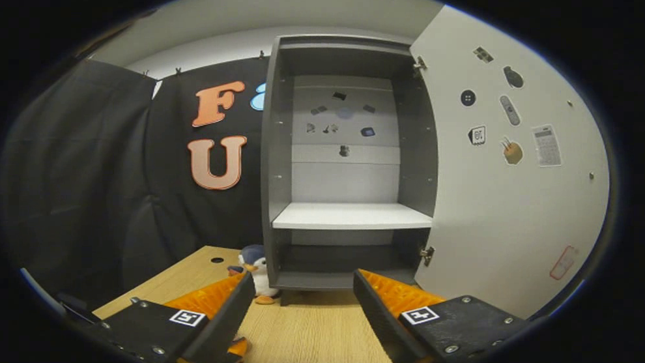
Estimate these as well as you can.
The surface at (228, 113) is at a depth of 93 cm.
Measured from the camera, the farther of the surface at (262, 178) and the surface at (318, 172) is the surface at (318, 172).
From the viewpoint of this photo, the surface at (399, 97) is 69 cm away.
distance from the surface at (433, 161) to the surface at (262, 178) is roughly 41 cm
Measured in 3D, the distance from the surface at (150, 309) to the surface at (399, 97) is 85 cm.
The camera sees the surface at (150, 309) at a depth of 5 cm.
